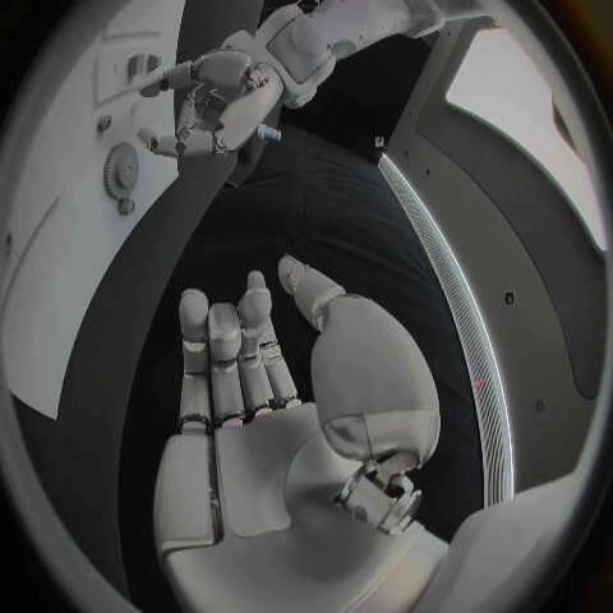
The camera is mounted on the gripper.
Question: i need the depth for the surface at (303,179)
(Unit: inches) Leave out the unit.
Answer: 51.1

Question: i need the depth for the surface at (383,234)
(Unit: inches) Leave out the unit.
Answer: 51.1

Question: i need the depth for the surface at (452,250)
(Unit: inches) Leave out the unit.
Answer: 47.5

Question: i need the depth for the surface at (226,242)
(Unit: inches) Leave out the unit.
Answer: 30.8

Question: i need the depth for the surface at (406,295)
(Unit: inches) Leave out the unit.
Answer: 40.5

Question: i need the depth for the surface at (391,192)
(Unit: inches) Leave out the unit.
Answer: 78.1

